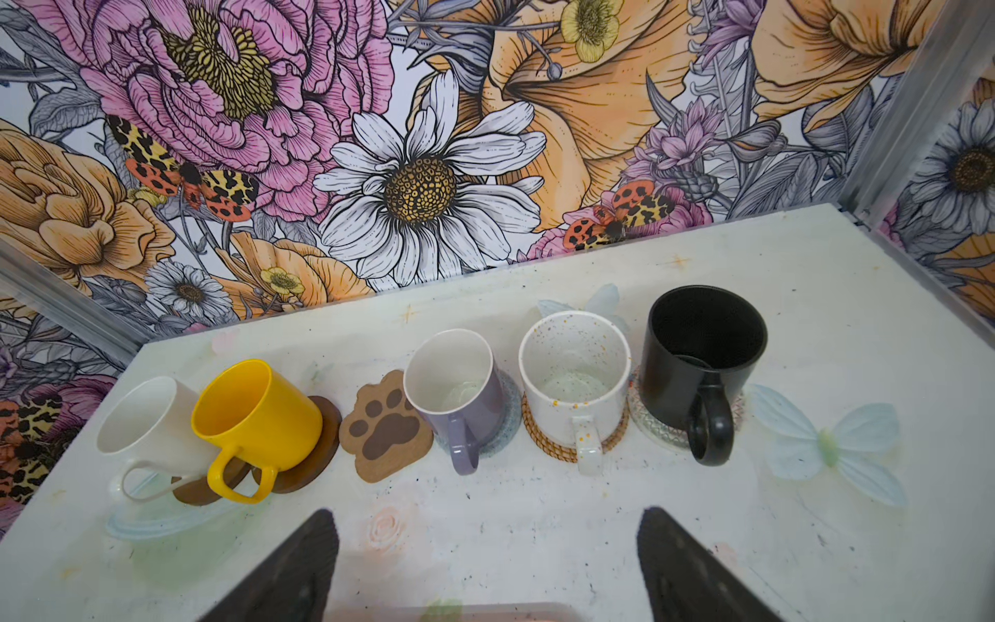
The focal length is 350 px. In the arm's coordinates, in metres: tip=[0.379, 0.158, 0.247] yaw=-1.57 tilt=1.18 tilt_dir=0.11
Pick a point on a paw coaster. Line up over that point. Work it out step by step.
Paw coaster: at (385, 435)
Where the gripper would land: (559, 603)
Error right in the picture ≈ -0.175 m
Error up in the picture ≈ 0.148 m
Picture right, in the arm's axes = (cos(yaw), sin(yaw)) = (cos(-1.57), sin(-1.57)) = (0.001, -1.000)
Picture up, in the arm's axes = (-sin(yaw), cos(yaw)) = (1.000, 0.001)
Move = error right × picture right + error up × picture up = -0.175 × (0.001, -1.000) + 0.148 × (1.000, 0.001) = (0.148, 0.175) m
Goal = tip + move = (0.379, 0.158) + (0.148, 0.175) = (0.527, 0.333) m
Distance to move = √(0.148² + 0.175²) = 0.229 m
Lined up before moving (within 0.02 m)? 0.229 ≥ 0.02, so no
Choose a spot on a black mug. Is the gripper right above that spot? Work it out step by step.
Black mug: at (706, 331)
Where the gripper would land: (559, 603)
Error right in the picture ≈ 0.161 m
Error up in the picture ≈ 0.176 m
Picture right, in the arm's axes = (cos(yaw), sin(yaw)) = (cos(-1.57), sin(-1.57)) = (0.001, -1.000)
Picture up, in the arm's axes = (-sin(yaw), cos(yaw)) = (1.000, 0.001)
Move = error right × picture right + error up × picture up = 0.161 × (0.001, -1.000) + 0.176 × (1.000, 0.001) = (0.176, -0.161) m
Goal = tip + move = (0.379, 0.158) + (0.176, -0.161) = (0.555, -0.003) m
Distance to move = √(0.176² + (-0.161)²) = 0.239 m
Lined up (within 0.02 m)? 0.239 ≥ 0.02, so no
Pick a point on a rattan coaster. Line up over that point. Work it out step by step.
Rattan coaster: at (561, 452)
Where the gripper would land: (559, 603)
Error right in the picture ≈ 0.018 m
Error up in the picture ≈ 0.109 m
Picture right, in the arm's axes = (cos(yaw), sin(yaw)) = (cos(-1.57), sin(-1.57)) = (0.001, -1.000)
Picture up, in the arm's axes = (-sin(yaw), cos(yaw)) = (1.000, 0.001)
Move = error right × picture right + error up × picture up = 0.018 × (0.001, -1.000) + 0.109 × (1.000, 0.001) = (0.109, -0.018) m
Goal = tip + move = (0.379, 0.158) + (0.109, -0.018) = (0.488, 0.140) m
Distance to move = √(0.109² + (-0.018)²) = 0.110 m
Lined up before moving (within 0.02 m)? 0.110 ≥ 0.02, so no
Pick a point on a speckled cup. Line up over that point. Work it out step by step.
Speckled cup: at (575, 357)
Where the gripper would land: (559, 603)
Error right in the picture ≈ 0.046 m
Error up in the picture ≈ 0.185 m
Picture right, in the arm's axes = (cos(yaw), sin(yaw)) = (cos(-1.57), sin(-1.57)) = (0.001, -1.000)
Picture up, in the arm's axes = (-sin(yaw), cos(yaw)) = (1.000, 0.001)
Move = error right × picture right + error up × picture up = 0.046 × (0.001, -1.000) + 0.185 × (1.000, 0.001) = (0.185, -0.046) m
Goal = tip + move = (0.379, 0.158) + (0.185, -0.046) = (0.564, 0.112) m
Distance to move = √(0.185² + (-0.046)²) = 0.191 m
Lined up before moving (within 0.02 m)? 0.191 ≥ 0.02, so no
